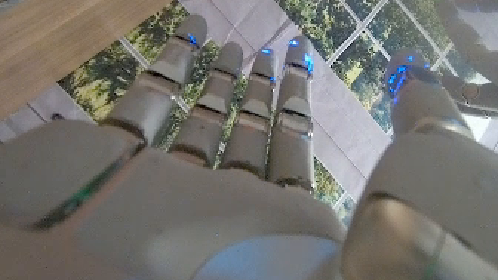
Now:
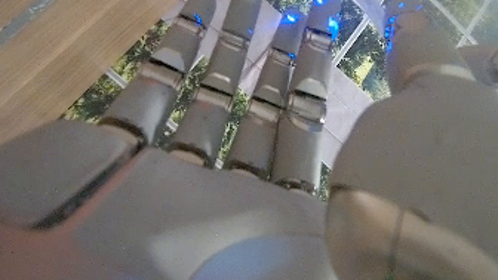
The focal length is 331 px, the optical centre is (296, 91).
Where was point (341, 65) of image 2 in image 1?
[334, 67]
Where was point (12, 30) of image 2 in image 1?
out of view
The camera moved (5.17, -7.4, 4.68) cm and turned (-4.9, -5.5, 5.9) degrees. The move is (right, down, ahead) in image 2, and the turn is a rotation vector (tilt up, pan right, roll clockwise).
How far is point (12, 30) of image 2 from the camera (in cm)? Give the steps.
Same point in image 1: out of view, so can't triangulate
Depth by eye ≈ 27.5 cm
